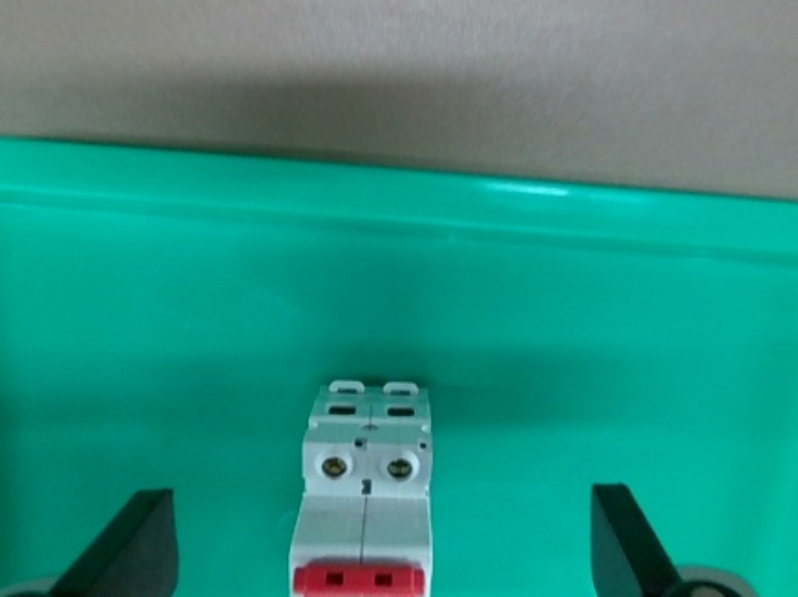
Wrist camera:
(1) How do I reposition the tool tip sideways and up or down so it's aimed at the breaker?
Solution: Left: 0.005 metres / down: 0.018 metres.
